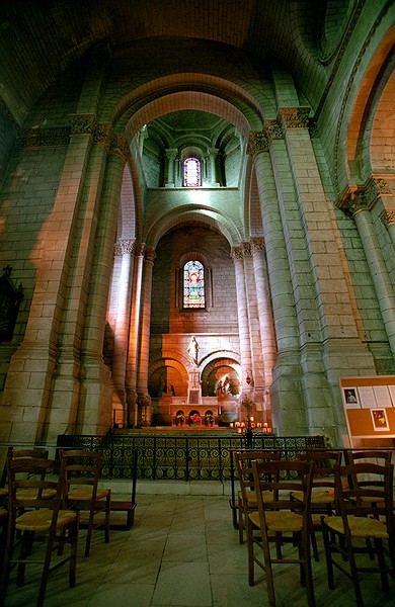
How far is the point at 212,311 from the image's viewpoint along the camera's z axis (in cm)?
1627

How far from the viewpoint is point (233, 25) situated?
34.4 feet

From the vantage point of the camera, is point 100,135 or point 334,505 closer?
point 334,505

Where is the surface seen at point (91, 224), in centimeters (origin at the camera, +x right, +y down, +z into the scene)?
(-272, -204, 775)

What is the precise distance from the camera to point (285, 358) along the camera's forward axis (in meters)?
6.67

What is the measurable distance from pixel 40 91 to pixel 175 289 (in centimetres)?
1015

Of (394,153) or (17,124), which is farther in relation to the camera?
(17,124)

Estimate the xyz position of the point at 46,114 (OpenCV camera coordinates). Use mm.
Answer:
(-4918, -6135, 9805)

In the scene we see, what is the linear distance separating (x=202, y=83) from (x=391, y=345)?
10344 millimetres

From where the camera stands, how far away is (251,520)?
8.02 feet

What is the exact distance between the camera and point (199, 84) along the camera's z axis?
34.8 feet

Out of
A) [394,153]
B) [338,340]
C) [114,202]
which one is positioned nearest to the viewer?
[338,340]

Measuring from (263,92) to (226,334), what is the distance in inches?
401

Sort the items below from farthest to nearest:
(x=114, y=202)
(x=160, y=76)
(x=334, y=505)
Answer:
(x=160, y=76) → (x=114, y=202) → (x=334, y=505)

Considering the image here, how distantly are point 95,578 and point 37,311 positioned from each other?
18.1 ft

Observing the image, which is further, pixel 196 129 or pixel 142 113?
pixel 196 129

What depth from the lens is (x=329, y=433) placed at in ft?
18.2

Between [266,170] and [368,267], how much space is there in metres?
4.05

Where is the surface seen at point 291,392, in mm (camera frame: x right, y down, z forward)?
(1926, 1822, 6207)

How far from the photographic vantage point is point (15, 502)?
2277 mm

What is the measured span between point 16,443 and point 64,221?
506 centimetres

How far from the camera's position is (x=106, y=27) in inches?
416

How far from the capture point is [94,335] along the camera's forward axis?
23.2 feet
